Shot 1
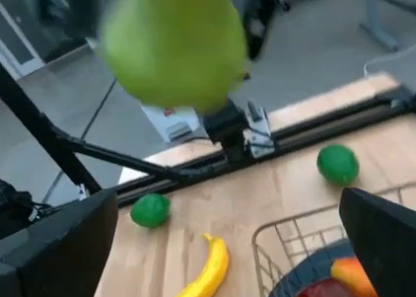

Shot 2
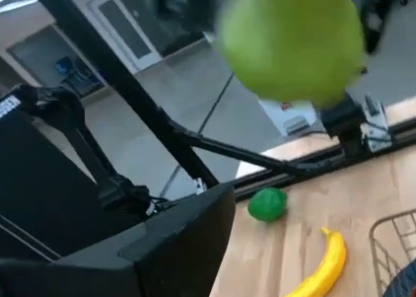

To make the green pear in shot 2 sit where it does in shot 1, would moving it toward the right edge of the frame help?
no

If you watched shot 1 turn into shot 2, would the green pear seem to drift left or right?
right

